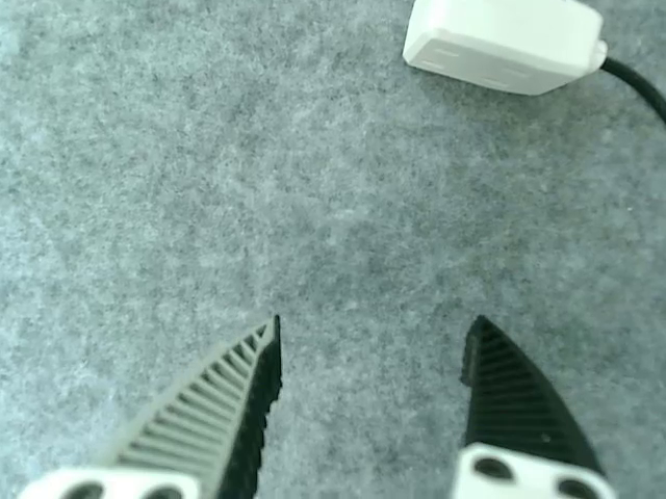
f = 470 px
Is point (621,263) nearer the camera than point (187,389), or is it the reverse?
point (187,389)
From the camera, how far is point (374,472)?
6.4 in
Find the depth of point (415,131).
6.2 in
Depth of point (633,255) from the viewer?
6.4 in
